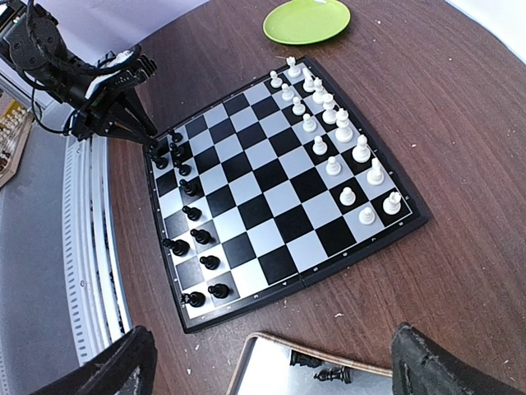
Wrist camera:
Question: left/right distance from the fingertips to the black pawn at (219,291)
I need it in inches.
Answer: left by 2.0 in

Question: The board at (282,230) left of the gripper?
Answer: no

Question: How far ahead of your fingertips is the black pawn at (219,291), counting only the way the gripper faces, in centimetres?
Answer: 14.4 cm

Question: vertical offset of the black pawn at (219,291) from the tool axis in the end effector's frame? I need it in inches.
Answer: down by 4.3 in

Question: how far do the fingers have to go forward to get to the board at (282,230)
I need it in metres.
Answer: 0.183 m

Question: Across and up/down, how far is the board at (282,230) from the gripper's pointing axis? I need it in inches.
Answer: right by 0.5 in; down by 2.3 in

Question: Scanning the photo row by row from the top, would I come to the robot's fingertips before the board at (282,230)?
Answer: no

